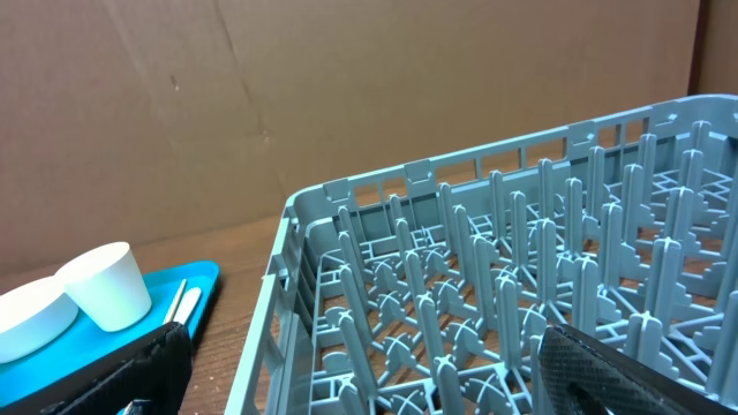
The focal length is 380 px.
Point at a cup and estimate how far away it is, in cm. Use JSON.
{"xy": [100, 277], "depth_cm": 39.3}
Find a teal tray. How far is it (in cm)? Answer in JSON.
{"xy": [83, 344], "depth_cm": 42.7}
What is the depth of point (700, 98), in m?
0.402
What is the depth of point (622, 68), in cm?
56.4
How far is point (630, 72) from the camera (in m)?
0.566
